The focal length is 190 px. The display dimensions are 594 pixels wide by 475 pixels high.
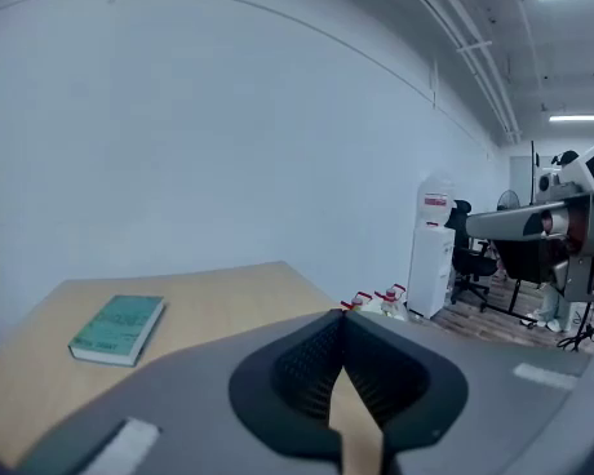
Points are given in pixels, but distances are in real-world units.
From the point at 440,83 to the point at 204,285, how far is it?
8.992ft

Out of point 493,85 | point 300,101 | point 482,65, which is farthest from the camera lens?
point 493,85

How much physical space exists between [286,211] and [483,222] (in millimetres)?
881

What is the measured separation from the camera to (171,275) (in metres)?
0.762

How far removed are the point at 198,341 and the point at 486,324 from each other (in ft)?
6.858

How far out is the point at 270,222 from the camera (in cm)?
95.1

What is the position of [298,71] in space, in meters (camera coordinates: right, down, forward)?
(-0.030, -0.870, 0.835)

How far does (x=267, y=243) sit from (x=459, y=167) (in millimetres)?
2438

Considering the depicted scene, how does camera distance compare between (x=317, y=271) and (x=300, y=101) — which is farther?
(x=317, y=271)

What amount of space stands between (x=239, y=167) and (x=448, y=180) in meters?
1.599

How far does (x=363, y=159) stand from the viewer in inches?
44.31

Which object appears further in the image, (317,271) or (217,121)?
(317,271)

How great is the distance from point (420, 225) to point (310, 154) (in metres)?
1.183

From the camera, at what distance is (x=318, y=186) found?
102.6 centimetres

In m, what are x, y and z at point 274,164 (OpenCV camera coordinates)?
(-0.116, -0.346, 0.904)

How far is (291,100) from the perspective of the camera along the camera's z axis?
2.829ft

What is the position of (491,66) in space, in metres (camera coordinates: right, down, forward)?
(1.990, -1.865, 0.963)

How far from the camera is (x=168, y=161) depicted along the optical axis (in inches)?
28.19

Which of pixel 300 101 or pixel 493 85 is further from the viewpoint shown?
pixel 493 85

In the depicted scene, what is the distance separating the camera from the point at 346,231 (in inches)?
46.02

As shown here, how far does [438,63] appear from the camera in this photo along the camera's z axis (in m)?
1.327

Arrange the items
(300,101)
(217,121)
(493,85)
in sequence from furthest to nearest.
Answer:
(493,85) > (300,101) > (217,121)

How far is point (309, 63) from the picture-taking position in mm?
846
